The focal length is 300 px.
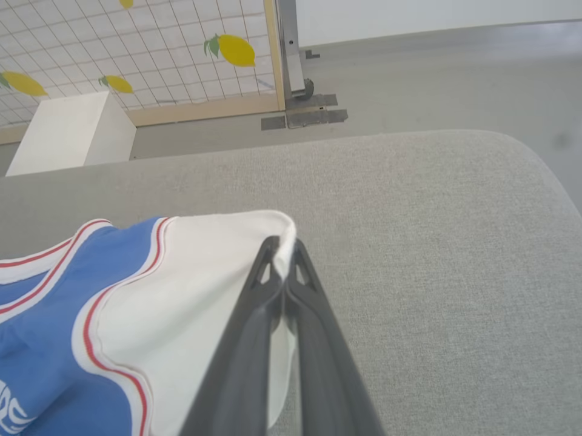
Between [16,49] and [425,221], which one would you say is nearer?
[425,221]

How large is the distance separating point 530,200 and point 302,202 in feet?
0.789

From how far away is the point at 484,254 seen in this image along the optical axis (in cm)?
29.5

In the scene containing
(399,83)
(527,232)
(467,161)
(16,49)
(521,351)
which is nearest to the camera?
(521,351)

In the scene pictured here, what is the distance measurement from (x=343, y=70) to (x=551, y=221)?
808 mm

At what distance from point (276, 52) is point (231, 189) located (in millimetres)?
541

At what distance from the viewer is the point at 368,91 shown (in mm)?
908

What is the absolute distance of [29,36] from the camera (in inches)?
24.78

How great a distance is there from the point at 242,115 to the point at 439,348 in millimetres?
815

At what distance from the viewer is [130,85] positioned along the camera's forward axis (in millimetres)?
776

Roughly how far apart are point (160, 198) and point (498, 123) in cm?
88.7

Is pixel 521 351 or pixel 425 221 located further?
pixel 425 221

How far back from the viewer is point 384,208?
320 mm

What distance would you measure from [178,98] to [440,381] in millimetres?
870

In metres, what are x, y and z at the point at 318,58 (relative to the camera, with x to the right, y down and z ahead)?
(0.093, -0.535, 0.996)

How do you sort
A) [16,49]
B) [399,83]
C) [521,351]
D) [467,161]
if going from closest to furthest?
[521,351]
[467,161]
[16,49]
[399,83]

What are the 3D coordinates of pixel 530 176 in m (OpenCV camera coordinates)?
(0.268, -0.046, 0.343)

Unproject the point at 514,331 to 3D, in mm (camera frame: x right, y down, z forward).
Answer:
(192, 98, 263)

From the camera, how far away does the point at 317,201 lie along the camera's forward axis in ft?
1.077

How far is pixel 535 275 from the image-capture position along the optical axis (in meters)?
0.287

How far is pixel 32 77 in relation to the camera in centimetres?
72.5

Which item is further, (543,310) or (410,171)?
(410,171)

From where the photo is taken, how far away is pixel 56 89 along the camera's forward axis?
76.3 centimetres
